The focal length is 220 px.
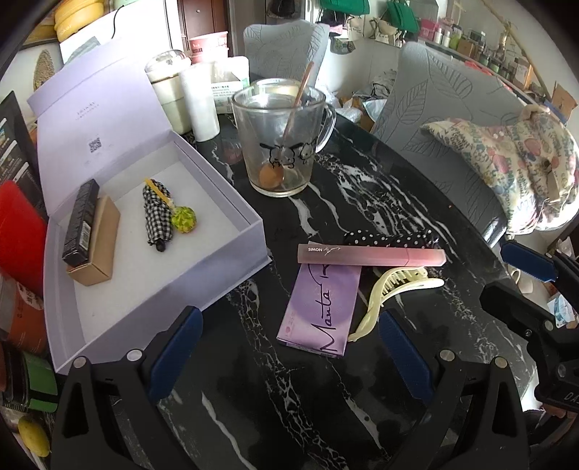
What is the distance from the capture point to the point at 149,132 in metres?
0.23

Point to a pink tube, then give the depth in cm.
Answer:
(369, 255), 16.7 cm

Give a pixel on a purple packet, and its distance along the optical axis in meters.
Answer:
[322, 307], 0.161 meters

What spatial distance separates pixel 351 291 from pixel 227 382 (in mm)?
122

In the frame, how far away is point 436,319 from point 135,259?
1.008ft

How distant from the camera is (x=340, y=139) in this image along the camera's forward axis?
0.32 m

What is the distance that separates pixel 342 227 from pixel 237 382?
0.566ft

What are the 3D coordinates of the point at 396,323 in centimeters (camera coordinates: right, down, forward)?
(5.1, 3.7, 9.2)

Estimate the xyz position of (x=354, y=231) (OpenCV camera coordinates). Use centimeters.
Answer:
(6.7, -1.3, 21.6)

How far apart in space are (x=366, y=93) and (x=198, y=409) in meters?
2.13

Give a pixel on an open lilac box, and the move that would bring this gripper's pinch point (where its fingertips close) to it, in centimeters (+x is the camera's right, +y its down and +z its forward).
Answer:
(231, 249), offset (-3.9, -3.1, 1.9)

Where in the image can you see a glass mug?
[286, 137]

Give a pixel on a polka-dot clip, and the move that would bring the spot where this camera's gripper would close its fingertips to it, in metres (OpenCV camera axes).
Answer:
[391,238], offset (0.095, -0.040, 0.060)

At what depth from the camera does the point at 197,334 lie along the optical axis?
0.10 m

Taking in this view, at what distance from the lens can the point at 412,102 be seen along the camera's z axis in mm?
371

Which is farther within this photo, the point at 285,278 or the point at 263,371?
the point at 285,278

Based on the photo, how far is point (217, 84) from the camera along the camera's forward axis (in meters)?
0.32

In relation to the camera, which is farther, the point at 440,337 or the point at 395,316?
the point at 440,337

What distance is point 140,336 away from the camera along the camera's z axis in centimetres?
13.5

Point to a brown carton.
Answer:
(92, 238)

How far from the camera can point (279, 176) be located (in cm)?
21.2

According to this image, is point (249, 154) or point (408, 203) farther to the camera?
point (408, 203)

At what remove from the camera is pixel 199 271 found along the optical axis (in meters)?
0.14
